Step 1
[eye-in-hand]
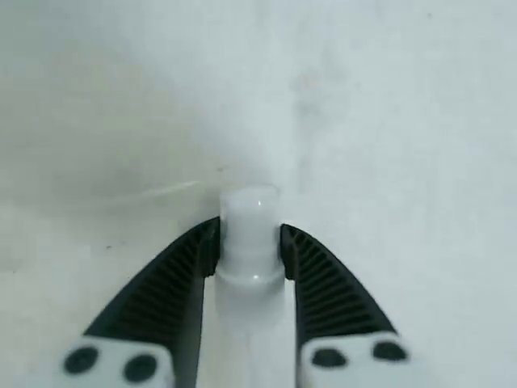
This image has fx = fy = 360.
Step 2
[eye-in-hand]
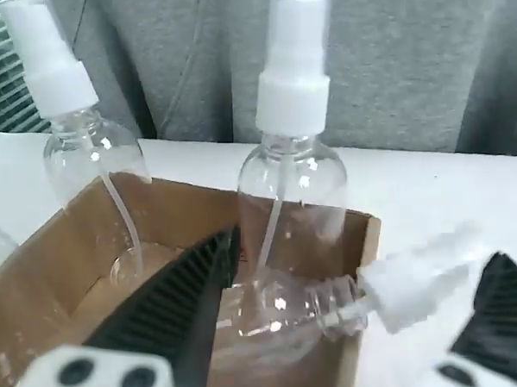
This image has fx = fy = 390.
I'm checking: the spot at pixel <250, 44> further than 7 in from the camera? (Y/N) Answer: Y.
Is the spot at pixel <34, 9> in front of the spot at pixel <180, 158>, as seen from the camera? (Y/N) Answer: Y.
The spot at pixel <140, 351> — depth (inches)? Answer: 3 in.
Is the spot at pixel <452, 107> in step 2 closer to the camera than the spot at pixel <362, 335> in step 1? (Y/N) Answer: N.
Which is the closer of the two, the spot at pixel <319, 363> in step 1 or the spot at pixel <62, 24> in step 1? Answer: The spot at pixel <319, 363> in step 1.
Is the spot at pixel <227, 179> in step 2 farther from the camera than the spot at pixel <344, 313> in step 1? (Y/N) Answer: Y.
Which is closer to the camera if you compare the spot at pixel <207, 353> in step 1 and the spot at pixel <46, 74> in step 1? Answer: The spot at pixel <46, 74> in step 1.
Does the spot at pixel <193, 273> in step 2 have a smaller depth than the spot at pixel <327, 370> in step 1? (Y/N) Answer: N.
